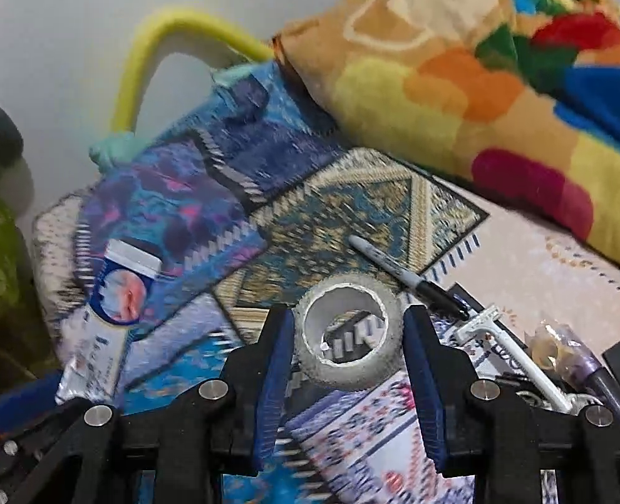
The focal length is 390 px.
* **3D dist the spot at x=272, y=216 to the spot at x=430, y=76 (centimeters):** 25
* **the spot at x=272, y=216 z-depth (centimeters):** 41
* **estimated 3D distance, the spot at x=515, y=345 to the spot at x=60, y=116 (centimeters):** 117
